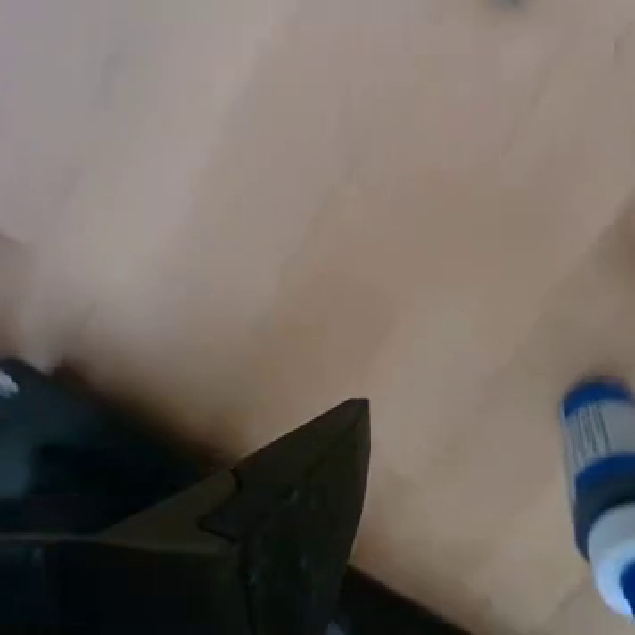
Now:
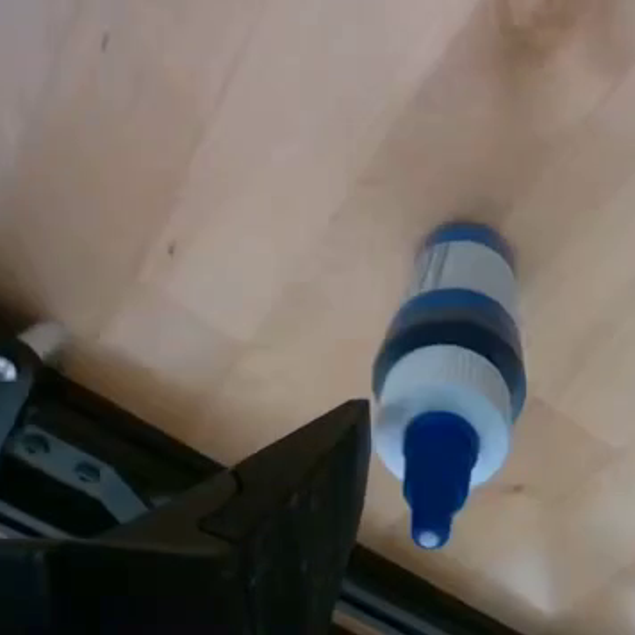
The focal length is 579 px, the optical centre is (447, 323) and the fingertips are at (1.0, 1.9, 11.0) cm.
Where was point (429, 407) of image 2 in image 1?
[629, 558]
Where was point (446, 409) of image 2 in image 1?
out of view
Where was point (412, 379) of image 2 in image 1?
[609, 537]
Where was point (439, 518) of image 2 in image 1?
out of view
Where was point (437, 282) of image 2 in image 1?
[606, 446]
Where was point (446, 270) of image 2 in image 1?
[608, 433]
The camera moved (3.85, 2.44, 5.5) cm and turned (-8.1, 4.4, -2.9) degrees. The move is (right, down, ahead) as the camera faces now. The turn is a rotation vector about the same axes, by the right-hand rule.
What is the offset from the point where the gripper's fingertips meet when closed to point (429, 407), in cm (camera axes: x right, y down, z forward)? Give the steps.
In image 1: (629, 558)
Lens distortion: small
With the camera's turn undone = (629, 558) rotated by (8.1, -4.4, 2.9) degrees = (565, 471)
Disparity in x = 565 - 429 = 136 px
Pixels from centre = 565 - 447 = 118 px
Depth = (focal length * move right - pixels from centre * move ahead) / disparity = (579 * 3.85 - 118 * 5.5) / 136 = (2229.15 - 649) / 136 = 1580.15 / 136 = 11.6 cm
Right of the camera = (x - centre x) * depth / focal length = (429 - 447) * 11.6 / 579 = -0.4 cm
Down from the camera = (y - centre y) * depth / focal length = (407 - 323) * 11.6 / 579 = 1.7 cm
From the fingertips = (right, down, depth) - fingertips = (-0.4, 1.7, 11.6) - (1.0, 1.9, 11.0) = (-1.4, -0.2, 0.6) cm
Would the fingertips close on that exact spot? maybe
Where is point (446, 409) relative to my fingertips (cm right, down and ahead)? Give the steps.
In image 1: out of view, so can't triangulate
Estimated depth ~ 11.2 cm
Right of the camera = (x - centre x) * depth / focal length = (446 - 447) * 11.2 / 579 = 0.0 cm
Down from the camera = (y - centre y) * depth / focal length = (409 - 323) * 11.2 / 579 = 1.7 cm
From the fingertips = (right, down, depth) - fingertips = (0.0, 1.7, 11.2) - (1.0, 1.9, 11.0) = (-1.0, -0.2, 0.2) cm
Would the fingertips close on that exact spot? yes
